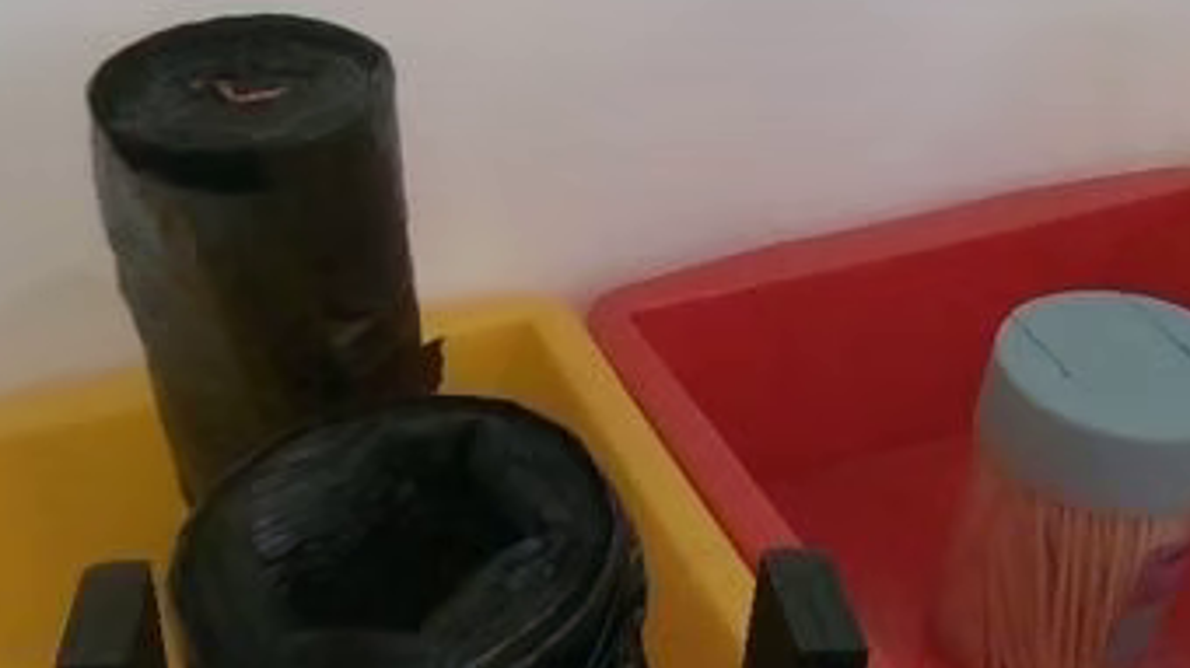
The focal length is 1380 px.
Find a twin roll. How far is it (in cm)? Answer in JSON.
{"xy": [246, 201], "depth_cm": 19.4}
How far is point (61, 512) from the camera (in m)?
0.315
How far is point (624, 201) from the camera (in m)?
0.328
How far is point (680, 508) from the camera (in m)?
0.275
